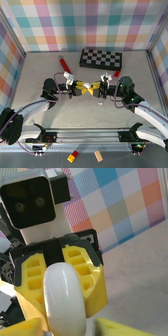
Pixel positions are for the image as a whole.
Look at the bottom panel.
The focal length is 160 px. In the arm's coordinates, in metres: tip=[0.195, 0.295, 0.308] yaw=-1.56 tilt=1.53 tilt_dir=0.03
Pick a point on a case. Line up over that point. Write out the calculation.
Case: at (63, 302)
Where the gripper would land: (68, 326)
Error right in the image ≈ 0.005 m (measured in the arm's xy plane; from this camera angle, the point appears left of the landing spot)
Error up in the image ≈ 0.002 m
Image right, in the arm's axes = (cos(yaw), sin(yaw)) = (cos(-1.56), sin(-1.56)) = (0.011, -1.000)
Image up, in the arm's axes = (-sin(yaw), cos(yaw)) = (1.000, 0.011)
Move = error right * image right + error up * image up = 0.005 * (0.011, -1.000) + 0.002 * (1.000, 0.011) = (0.002, -0.005) m
Goal = tip + move = (0.195, 0.295) + (0.002, -0.005) = (0.197, 0.290) m
Length of the move = sqrt(0.002^2 + (-0.005)^2) = 0.005 m
Lined up before the move (within 0.02 m)? 0.005 < 0.02, so yes
